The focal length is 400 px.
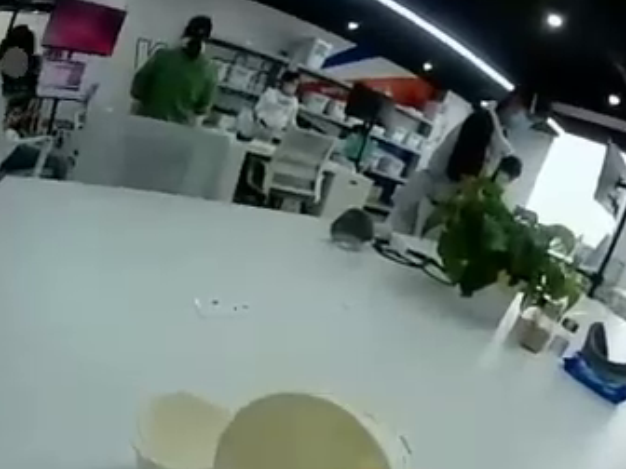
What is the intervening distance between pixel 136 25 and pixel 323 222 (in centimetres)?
463.1

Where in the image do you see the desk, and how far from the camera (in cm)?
(69, 330), 40.6 cm

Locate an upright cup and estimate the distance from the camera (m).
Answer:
(177, 453), 0.212 m

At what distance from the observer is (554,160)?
506.6cm

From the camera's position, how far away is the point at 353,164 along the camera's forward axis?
407.0 centimetres

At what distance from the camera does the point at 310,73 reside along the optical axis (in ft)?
16.632

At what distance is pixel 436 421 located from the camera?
1.437 ft

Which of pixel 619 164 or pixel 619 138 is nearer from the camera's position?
pixel 619 164

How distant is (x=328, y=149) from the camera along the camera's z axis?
318.8cm

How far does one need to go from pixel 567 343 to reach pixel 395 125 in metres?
5.449

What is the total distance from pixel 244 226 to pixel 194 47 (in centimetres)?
172.1

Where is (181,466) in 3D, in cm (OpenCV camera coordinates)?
(-8.6, 13.3, 20.0)

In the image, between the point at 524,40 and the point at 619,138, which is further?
the point at 619,138

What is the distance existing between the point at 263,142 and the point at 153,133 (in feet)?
8.255

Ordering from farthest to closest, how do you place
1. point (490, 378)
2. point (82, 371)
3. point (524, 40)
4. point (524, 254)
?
point (524, 40) > point (524, 254) > point (490, 378) > point (82, 371)

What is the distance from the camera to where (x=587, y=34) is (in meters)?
2.706

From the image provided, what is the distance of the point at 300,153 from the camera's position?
10.169 ft

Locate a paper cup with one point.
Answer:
(297, 468)

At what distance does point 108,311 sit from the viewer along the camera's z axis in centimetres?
47.1

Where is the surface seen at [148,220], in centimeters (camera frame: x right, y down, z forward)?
(-37.3, -4.1, 84.0)
